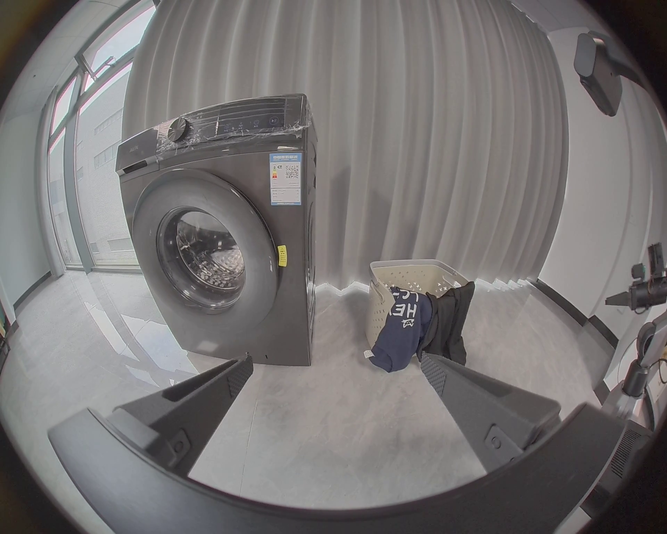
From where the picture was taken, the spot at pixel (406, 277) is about 78.9 cm away.
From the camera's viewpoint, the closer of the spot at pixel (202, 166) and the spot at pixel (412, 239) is the spot at pixel (202, 166).
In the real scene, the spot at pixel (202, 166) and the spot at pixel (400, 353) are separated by 74.0 cm, point to point.
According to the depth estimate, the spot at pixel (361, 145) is 78.5 cm from the camera.
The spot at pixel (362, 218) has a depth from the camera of 101.0 cm.
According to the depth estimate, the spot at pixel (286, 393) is 55.2 cm from the camera.
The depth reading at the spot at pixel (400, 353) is 51.8 cm.
